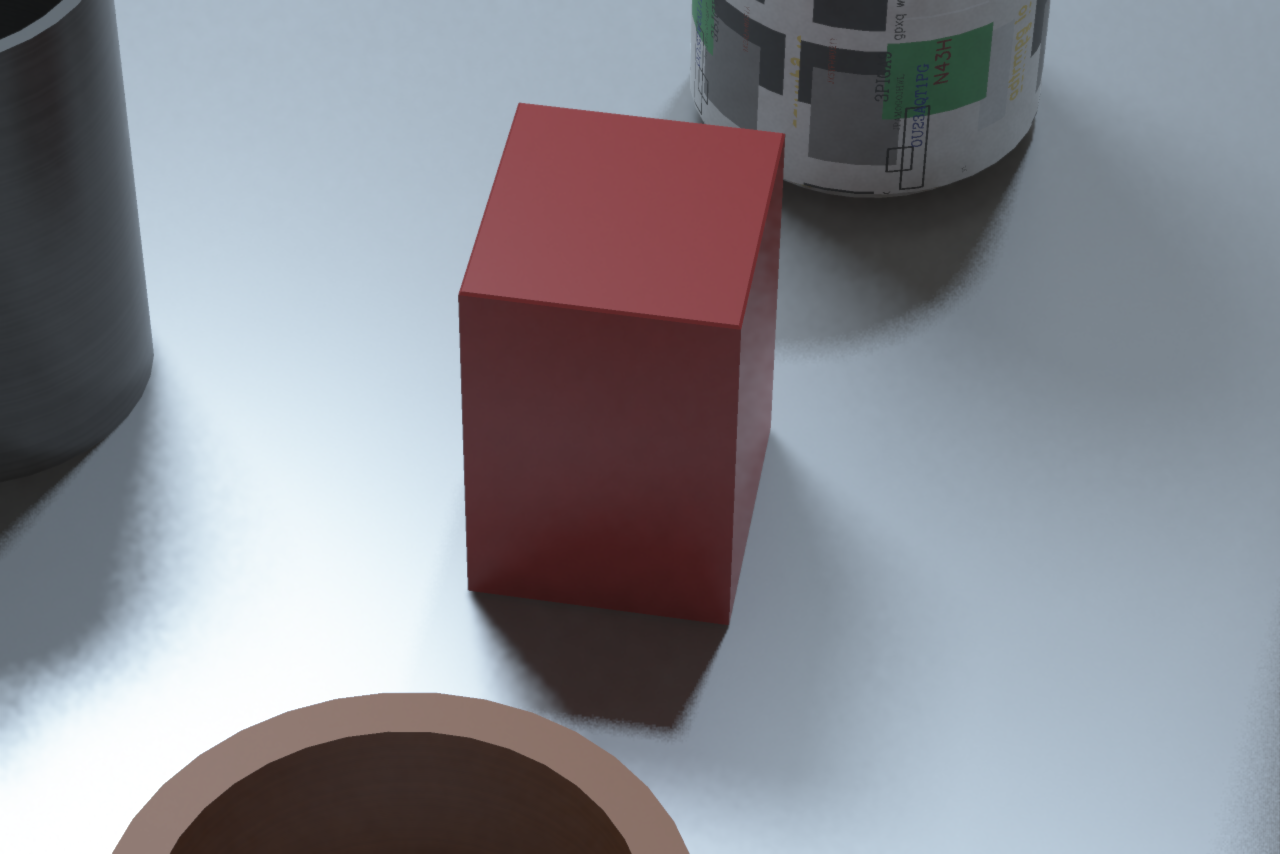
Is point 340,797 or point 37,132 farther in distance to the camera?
point 37,132

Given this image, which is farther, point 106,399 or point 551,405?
point 106,399

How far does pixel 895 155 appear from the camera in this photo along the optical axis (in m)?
0.727

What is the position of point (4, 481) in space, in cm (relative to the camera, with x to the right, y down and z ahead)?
(-12.0, 1.0, 67.9)

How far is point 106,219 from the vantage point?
0.659 meters

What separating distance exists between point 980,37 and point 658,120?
9.8cm

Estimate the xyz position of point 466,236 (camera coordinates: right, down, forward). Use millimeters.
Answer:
(-35, -39, 732)

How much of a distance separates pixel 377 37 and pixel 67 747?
0.686 ft

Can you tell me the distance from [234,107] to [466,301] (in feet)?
0.553

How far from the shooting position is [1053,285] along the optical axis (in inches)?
28.46

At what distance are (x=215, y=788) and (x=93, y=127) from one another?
141 mm

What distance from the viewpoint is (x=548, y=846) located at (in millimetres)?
580

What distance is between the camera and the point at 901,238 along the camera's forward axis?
73.3 cm

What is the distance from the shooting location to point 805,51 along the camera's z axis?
0.712m

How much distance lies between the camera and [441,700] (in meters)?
0.576

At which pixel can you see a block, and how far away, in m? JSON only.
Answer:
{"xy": [620, 361], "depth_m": 0.613}

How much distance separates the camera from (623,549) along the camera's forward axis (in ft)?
2.115

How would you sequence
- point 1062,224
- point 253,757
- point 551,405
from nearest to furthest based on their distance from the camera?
point 253,757 → point 551,405 → point 1062,224
